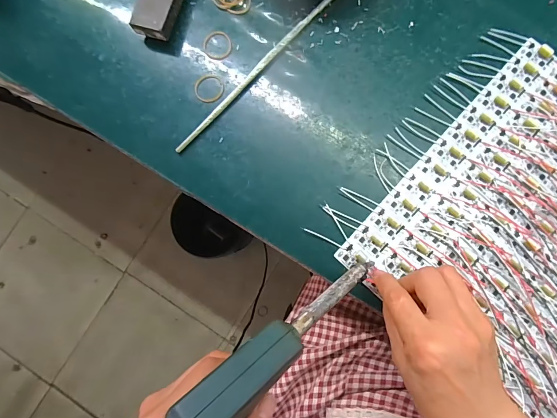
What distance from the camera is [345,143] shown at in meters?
0.310

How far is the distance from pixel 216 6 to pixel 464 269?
1.185 ft

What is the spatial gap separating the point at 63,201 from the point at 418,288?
1.185 m

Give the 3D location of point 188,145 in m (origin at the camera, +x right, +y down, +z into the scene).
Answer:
(-0.087, -0.063, 0.334)

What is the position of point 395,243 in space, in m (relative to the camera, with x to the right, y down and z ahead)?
(0.109, 0.032, 0.292)

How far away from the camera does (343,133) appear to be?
312 millimetres

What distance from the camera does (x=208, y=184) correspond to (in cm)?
32.8

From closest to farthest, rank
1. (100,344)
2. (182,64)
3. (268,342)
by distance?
(268,342)
(182,64)
(100,344)

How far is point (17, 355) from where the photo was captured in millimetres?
1159

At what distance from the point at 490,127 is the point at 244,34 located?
0.263 m

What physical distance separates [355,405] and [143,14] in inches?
17.66

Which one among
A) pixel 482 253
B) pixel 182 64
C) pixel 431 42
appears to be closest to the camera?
pixel 482 253

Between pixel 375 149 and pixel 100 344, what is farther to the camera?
pixel 100 344

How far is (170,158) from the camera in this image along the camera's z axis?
1.109 feet

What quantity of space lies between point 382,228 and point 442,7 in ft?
0.766

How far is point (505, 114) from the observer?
11.42 inches

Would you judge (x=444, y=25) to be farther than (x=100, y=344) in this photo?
No

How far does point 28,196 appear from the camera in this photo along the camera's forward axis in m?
1.153

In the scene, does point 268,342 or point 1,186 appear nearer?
point 268,342

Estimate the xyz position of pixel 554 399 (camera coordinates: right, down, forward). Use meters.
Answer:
(0.233, 0.161, 0.249)

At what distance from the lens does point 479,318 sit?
21.0 cm

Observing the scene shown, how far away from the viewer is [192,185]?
33.1cm

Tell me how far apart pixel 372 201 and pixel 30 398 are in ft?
4.301
